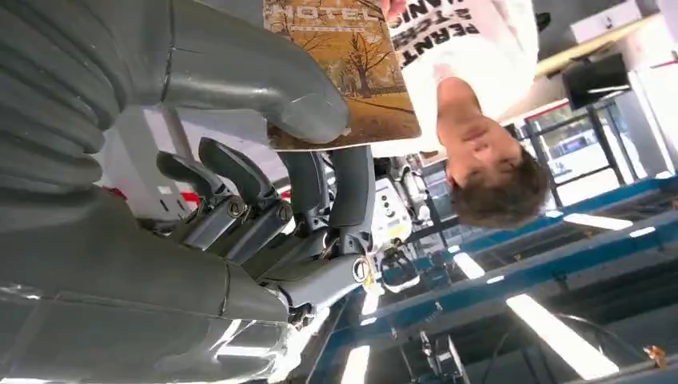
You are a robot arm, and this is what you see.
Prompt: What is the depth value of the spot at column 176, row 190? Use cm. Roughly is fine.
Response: Close to 129 cm.

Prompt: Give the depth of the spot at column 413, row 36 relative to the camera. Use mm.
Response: That's 850 mm.

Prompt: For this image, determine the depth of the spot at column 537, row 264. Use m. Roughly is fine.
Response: Depth: 3.80 m.

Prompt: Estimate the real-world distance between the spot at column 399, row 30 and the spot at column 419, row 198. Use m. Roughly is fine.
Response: The distance is about 1.39 m.

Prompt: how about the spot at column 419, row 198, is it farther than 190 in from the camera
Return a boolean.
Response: false

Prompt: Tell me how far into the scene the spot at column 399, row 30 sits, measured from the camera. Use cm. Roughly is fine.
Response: The spot at column 399, row 30 sits about 87 cm away.

